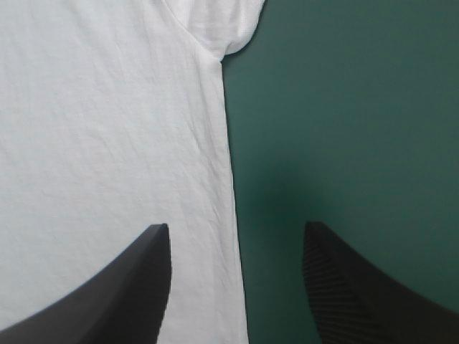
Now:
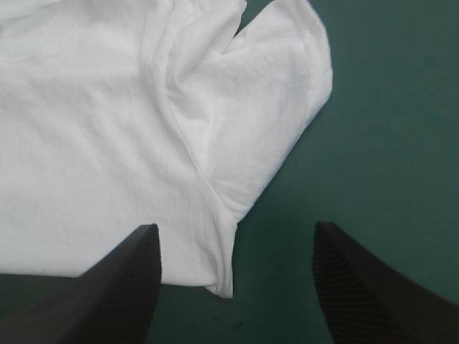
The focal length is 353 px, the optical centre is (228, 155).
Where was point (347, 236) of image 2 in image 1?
on the gripper
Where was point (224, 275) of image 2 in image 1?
out of view
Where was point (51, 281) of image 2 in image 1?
out of view
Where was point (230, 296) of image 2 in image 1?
out of view
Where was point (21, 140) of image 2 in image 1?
out of view
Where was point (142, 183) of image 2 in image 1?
hidden
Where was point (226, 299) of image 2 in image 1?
out of view
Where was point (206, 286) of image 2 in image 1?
out of view
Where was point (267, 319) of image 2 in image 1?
out of view
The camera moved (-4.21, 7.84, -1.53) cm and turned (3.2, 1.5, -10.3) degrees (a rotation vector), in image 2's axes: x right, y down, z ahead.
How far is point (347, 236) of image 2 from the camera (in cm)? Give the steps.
In image 1: it moves with the camera, so can't triangulate
Estimated depth ≈ 10.7 cm
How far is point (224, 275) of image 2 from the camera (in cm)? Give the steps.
In image 1: out of view, so can't triangulate
Estimated depth ≈ 26.9 cm
